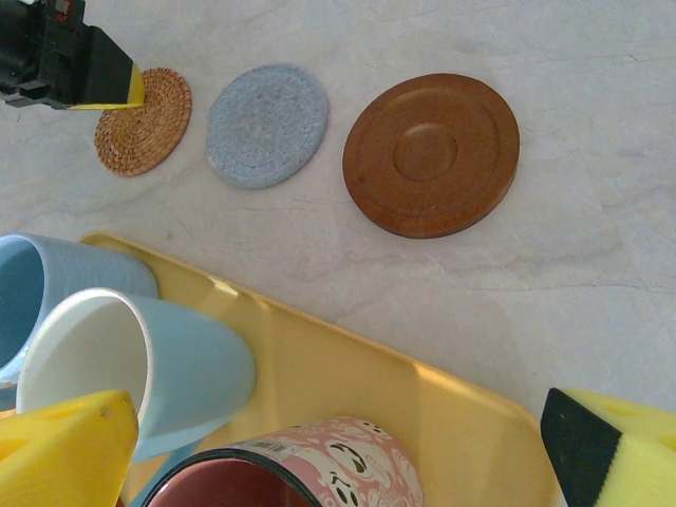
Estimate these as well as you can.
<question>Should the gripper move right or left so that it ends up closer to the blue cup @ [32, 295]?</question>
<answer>Left.</answer>
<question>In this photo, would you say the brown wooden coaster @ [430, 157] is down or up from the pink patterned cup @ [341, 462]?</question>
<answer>Up.</answer>
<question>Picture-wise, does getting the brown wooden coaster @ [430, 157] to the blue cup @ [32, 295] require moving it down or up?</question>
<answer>Down.</answer>
